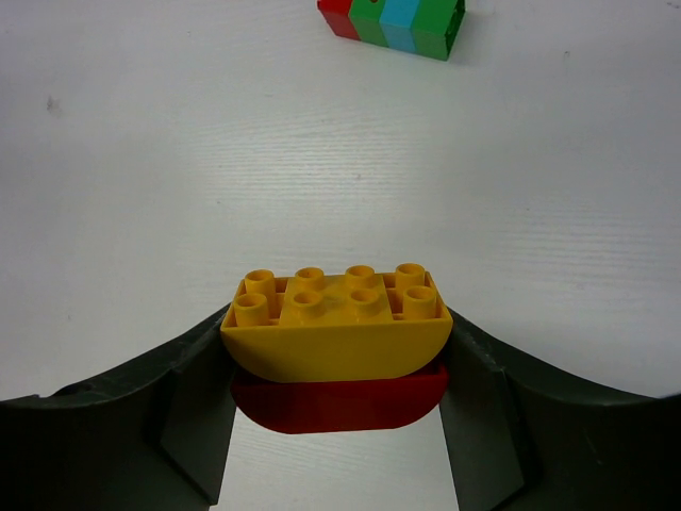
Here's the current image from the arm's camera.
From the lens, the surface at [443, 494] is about 25 centimeters away.
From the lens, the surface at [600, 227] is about 23 centimeters away.
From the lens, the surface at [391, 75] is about 26 centimeters away.
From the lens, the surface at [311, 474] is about 28 centimeters away.
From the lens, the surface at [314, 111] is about 28 centimeters away.
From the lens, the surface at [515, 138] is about 24 centimeters away.
